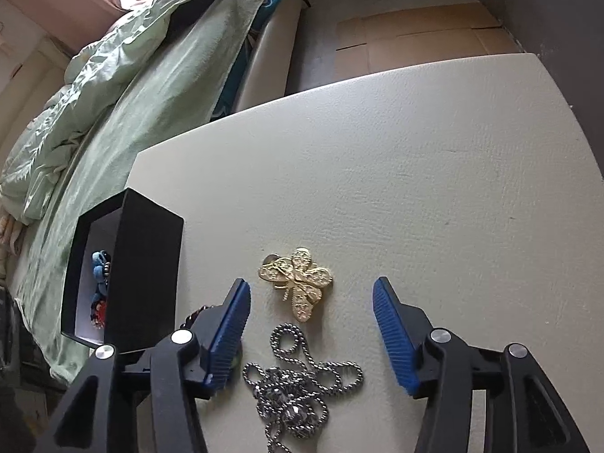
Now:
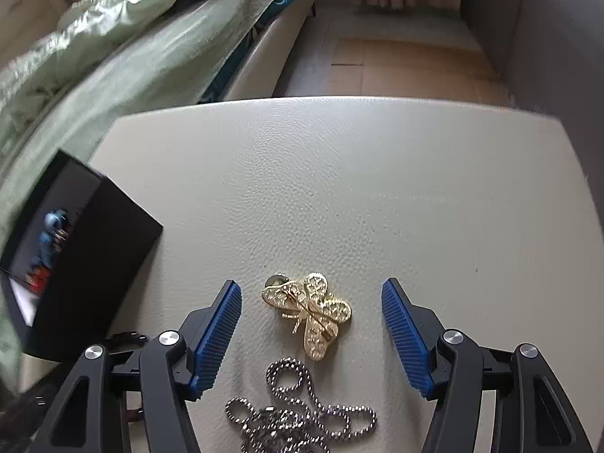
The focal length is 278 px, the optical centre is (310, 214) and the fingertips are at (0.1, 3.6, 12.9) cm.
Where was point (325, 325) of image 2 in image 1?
[308, 291]
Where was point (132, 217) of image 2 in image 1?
[158, 215]
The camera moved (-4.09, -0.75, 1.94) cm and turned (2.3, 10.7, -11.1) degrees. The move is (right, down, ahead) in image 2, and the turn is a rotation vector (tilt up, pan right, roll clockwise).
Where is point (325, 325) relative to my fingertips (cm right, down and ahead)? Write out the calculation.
Match in image 1: (308, 291)
Lens distortion: small
Without the rotation = (308, 291) rotated by (-2.3, -10.7, 11.1) degrees = (239, 298)
Disparity in x = 239 - 325 = -86 px
Pixels from centre = 239 - 310 = -71 px
Depth = (focal length * move right - pixels from centre * move ahead) / disparity = (278 * (-4.09) - (-71) * 1.94) / (-86) = (-1137.02 - (-137.74)) / (-86) = -999.28 / (-86) = 11.6 cm
Right of the camera ~ 0.7 cm
Down from the camera ~ 4.9 cm
From the fingertips = (right, down, depth) - fingertips = (0.7, 4.9, 11.6) - (0.1, 3.6, 12.9) = (0.6, 1.3, -1.3) cm
Between the fingers? yes
